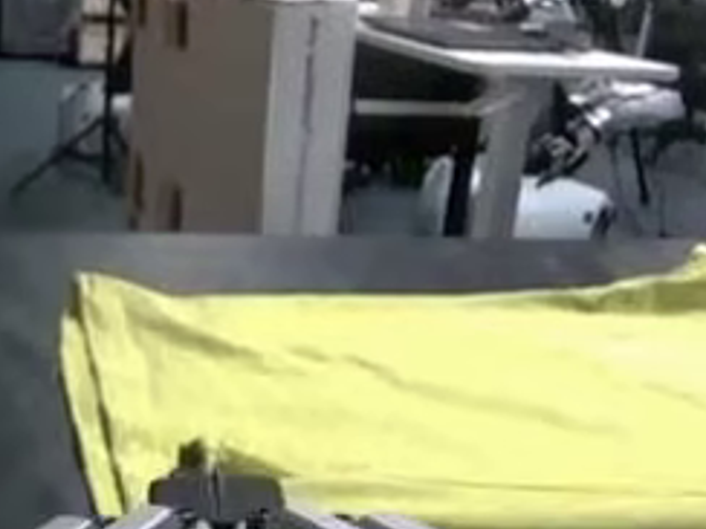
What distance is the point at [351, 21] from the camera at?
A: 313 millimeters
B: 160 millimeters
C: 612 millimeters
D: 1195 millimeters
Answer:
D
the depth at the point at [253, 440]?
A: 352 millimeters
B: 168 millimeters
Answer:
A
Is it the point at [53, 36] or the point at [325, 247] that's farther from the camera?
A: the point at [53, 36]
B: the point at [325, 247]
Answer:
A
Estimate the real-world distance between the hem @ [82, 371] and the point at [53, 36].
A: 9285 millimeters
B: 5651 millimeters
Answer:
B
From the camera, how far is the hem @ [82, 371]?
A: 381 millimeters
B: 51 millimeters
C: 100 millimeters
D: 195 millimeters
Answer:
A
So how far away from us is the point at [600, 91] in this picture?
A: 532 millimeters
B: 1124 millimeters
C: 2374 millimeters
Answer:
C
